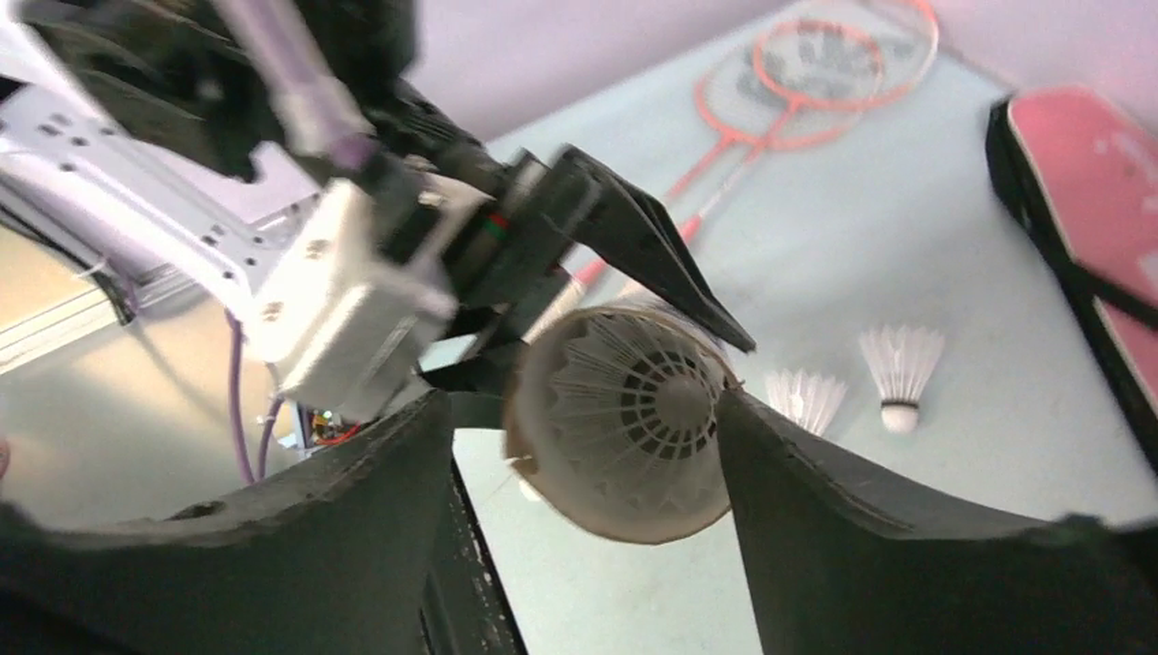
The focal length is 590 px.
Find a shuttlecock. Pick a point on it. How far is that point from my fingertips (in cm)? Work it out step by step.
Where the fingertips would meet: pixel (581, 399), depth ≈ 14.9 cm
Shuttlecock: pixel (806, 395), depth ≈ 48.3 cm
Forward = object depth − fingertip depth = 48.3 − 14.9 = 33.4 cm
Right of the fingertips ≈ 18.4 cm
Down from the fingertips ≈ 3.7 cm
Total distance = √(forward² + right² + down²) = √(33.4² + 18.4² + 3.7²) = 38.3 cm
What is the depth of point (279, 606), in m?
0.068
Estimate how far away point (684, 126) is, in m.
0.704
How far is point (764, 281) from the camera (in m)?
0.564
